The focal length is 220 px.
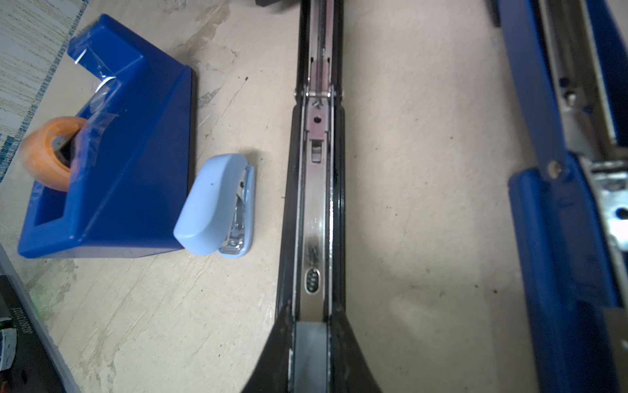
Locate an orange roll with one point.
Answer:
(45, 160)

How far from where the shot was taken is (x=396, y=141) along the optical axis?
0.402 ft

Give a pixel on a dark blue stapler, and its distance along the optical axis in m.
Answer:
(556, 238), 0.082 m

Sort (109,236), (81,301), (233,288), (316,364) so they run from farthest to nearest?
1. (81,301)
2. (233,288)
3. (109,236)
4. (316,364)

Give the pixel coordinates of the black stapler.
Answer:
(314, 210)

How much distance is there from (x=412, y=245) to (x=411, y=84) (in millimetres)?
85

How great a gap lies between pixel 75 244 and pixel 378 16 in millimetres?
211

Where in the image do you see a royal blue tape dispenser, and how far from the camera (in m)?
[135,145], 0.141 m

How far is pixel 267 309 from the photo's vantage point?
0.13 meters

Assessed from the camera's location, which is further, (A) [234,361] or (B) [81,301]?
(B) [81,301]

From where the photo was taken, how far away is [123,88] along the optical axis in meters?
0.14

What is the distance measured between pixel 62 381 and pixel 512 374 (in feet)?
1.05

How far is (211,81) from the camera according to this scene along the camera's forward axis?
195 millimetres

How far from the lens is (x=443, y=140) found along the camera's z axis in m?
0.11

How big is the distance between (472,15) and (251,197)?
0.16 metres

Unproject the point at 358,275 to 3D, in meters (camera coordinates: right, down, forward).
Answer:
(0.025, 0.040, 0.115)

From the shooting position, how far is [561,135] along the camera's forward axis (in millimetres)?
76

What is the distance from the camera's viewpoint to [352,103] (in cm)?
13.8

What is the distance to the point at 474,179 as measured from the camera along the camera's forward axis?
0.11m

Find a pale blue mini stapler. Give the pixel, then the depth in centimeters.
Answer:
[211,207], 11.9 centimeters

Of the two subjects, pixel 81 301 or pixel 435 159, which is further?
pixel 81 301

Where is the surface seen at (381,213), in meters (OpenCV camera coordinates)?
(0.038, 0.010, 0.117)
